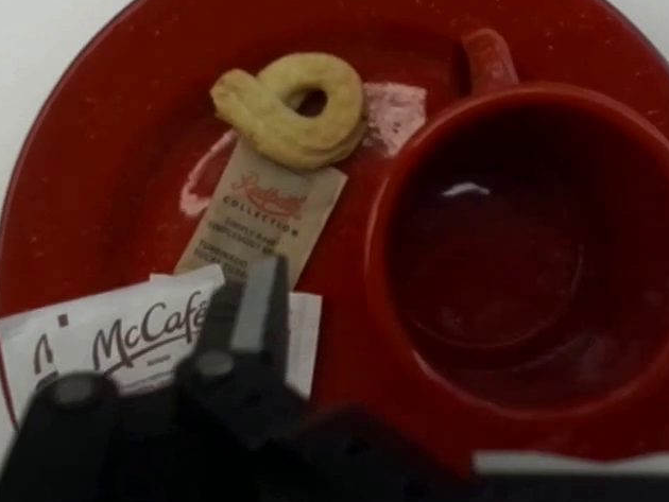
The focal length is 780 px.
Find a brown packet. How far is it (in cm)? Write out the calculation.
Location: (272, 203)
Edge pixels: (212, 199), (313, 248)
Apparent size = sqrt((313 - 212)^2 + (248 - 199)^2) = 112 px
True size ≈ 4.1 cm
Distance from the camera = focal length * true size / apparent size = 780 * 4.1 / 112 = 28.6 cm
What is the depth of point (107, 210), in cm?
28.7
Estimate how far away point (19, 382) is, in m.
0.275
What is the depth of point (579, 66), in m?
0.270
